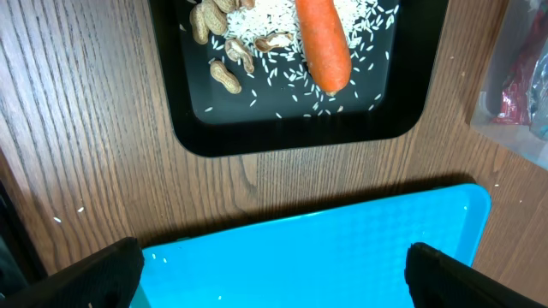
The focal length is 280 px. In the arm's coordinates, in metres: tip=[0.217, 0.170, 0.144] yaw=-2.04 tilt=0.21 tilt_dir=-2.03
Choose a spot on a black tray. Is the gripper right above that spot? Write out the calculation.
Black tray: pixel (242, 129)
Spot straight below the gripper: (236, 116)
Offset right in the image ≈ 0.004 m
Offset up in the image ≈ -0.010 m
Image right, in the arm's axes = (cos(yaw), sin(yaw)) = (cos(-2.04), sin(-2.04)) = (-0.452, -0.892)
Image up, in the arm's axes = (-sin(yaw), cos(yaw)) = (0.892, -0.452)
Move = offset right × image right + offset up × image up = 0.004 × (-0.452, -0.892) + (-0.010) × (0.892, -0.452) = (-0.011, 0.001) m
New position = tip + move = (0.217, 0.170) + (-0.011, 0.001) = (0.206, 0.171) m
Length of the move = √((-0.011)² + 0.001²) = 0.011 m
Lined up (within 0.02 m)? 0.011 < 0.02, so yes
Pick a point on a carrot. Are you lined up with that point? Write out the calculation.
Carrot: pixel (324, 38)
Spot straight below the gripper: (236, 116)
Offset right in the image ≈ 0.059 m
Offset up in the image ≈ 0.060 m
Image right, in the arm's axes = (cos(yaw), sin(yaw)) = (cos(-2.04), sin(-2.04)) = (-0.452, -0.892)
Image up, in the arm's axes = (-sin(yaw), cos(yaw)) = (0.892, -0.452)
Move = offset right × image right + offset up × image up = 0.059 × (-0.452, -0.892) + 0.060 × (0.892, -0.452) = (0.027, -0.080) m
New position = tip + move = (0.217, 0.170) + (0.027, -0.080) = (0.244, 0.090) m
Length of the move = √(0.027² + (-0.080)²) = 0.084 m
Lined up (within 0.02 m)? 0.084 ≥ 0.02, so no
